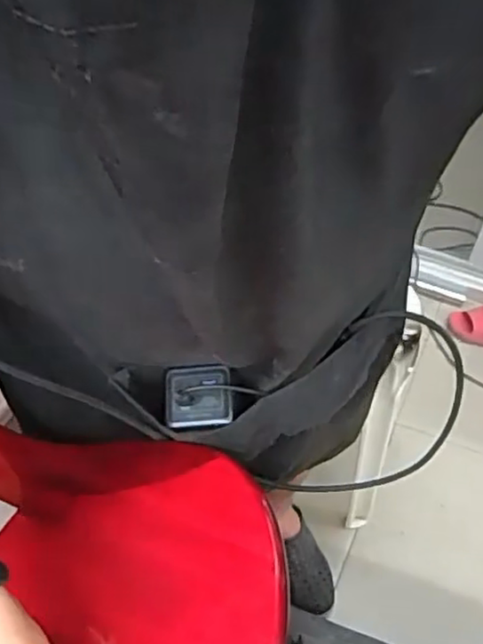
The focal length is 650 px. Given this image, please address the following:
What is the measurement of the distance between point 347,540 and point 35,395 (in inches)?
35.78

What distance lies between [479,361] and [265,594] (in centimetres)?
138.4

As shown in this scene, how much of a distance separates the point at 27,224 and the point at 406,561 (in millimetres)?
1172

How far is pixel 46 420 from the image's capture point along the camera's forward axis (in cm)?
57.8

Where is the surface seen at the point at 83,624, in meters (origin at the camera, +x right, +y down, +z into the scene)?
(-0.098, 0.187, 0.378)

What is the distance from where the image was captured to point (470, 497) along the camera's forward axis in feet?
4.232

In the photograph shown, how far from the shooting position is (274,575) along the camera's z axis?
413mm

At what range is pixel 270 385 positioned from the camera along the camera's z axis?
462 mm

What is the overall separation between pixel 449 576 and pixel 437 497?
0.543ft

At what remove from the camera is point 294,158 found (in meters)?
0.248

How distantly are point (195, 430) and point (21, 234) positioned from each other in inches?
8.44

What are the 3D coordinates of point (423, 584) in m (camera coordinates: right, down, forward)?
(0.373, 0.531, 1.230)

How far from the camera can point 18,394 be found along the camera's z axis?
1.904ft

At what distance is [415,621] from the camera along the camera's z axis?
3.914ft

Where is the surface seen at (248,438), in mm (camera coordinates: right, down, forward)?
(6, 97, 525)

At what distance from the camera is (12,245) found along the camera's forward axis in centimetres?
33.1

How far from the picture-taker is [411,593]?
1.225 meters
